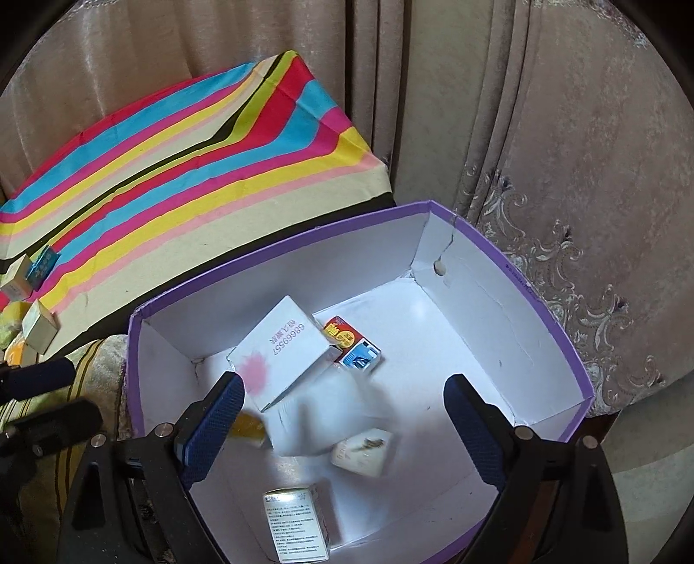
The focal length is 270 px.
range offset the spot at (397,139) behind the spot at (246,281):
41.5 centimeters.
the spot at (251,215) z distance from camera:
25.0 centimeters.
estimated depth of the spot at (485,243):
21.8 centimeters.
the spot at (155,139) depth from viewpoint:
41.4 centimeters.
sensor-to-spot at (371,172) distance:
29.8 centimeters.
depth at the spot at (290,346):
22.3 centimeters.
